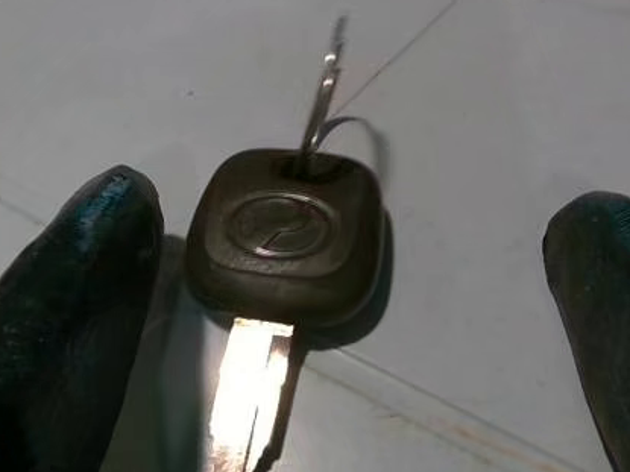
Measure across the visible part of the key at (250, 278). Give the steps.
True span ≈ 2.7 cm
Endpoints: (187, 246), (338, 323)
Apparent span = √((338 − 187)² + (323 − 246)²) = 169 px
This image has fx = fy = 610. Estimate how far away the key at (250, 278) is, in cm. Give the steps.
Distance from the camera = focal length × true span ÷ apparent span = 610 × 2.7 ÷ 169 = 9.7 cm
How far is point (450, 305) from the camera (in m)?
0.10
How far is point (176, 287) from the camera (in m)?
0.10
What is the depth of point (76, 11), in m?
0.16
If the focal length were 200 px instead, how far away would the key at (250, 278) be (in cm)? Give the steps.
Distance from the camera = focal length × true span ÷ apparent span = 200 × 2.7 ÷ 169 = 3.2 cm
